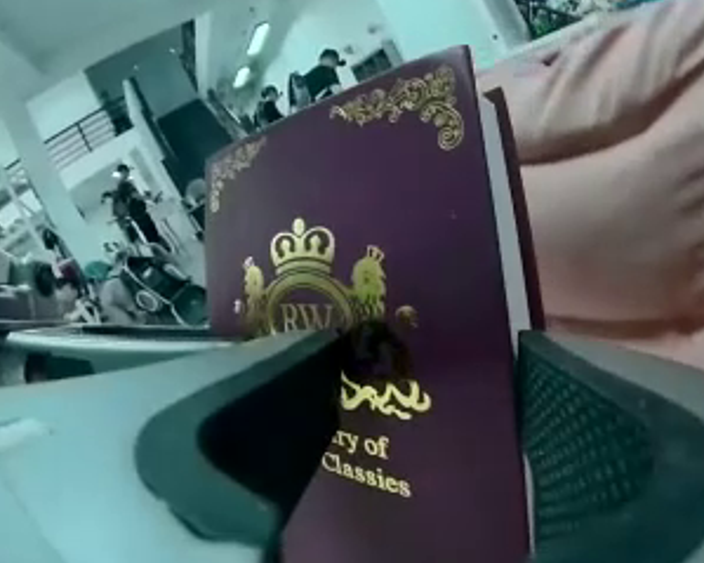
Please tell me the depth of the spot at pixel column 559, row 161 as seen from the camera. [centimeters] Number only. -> 20.3
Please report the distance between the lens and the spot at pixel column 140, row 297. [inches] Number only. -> 92.1
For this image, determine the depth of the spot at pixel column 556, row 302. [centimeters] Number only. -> 26.4
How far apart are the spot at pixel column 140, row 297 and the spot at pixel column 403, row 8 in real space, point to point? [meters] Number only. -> 3.556
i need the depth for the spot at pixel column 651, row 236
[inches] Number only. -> 6.8
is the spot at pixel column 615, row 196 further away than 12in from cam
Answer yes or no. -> no
